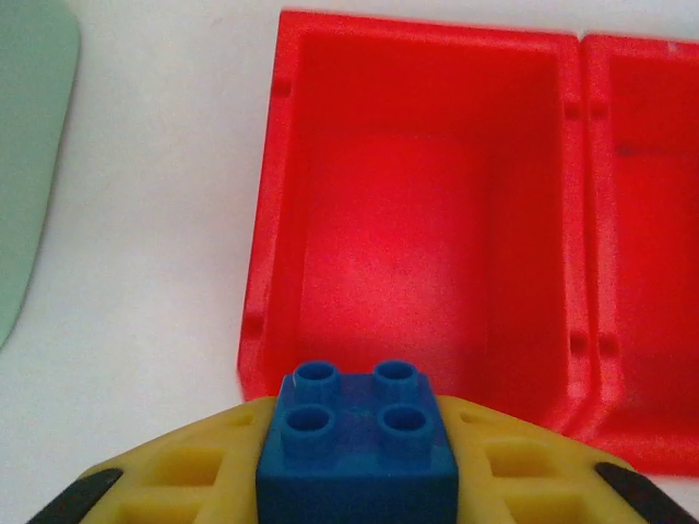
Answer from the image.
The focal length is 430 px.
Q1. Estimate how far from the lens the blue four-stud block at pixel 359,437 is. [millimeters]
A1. About 75 mm.

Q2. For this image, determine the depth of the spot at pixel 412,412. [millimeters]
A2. Somewhere near 76 mm.

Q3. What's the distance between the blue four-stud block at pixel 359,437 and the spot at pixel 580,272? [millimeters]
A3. About 114 mm apart.

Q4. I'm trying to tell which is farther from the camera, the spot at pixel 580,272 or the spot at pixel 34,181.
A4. Looks like the spot at pixel 34,181.

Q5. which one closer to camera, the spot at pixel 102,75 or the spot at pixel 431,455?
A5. The spot at pixel 431,455 sits closer.

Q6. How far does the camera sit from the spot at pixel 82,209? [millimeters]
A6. Maybe 231 mm.

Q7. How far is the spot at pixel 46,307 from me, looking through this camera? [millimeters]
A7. The camera is 221 mm from the spot at pixel 46,307.

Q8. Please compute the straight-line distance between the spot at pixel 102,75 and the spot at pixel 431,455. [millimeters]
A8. About 272 mm.

